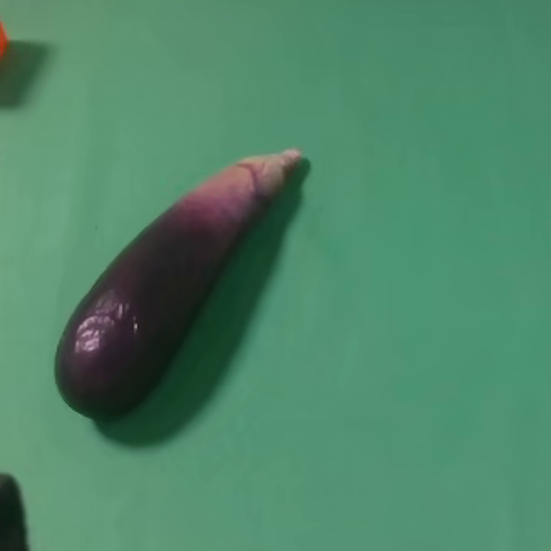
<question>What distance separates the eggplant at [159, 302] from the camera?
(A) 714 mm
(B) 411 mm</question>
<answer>B</answer>
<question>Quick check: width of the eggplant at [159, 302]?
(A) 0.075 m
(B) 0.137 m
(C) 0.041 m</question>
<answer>C</answer>
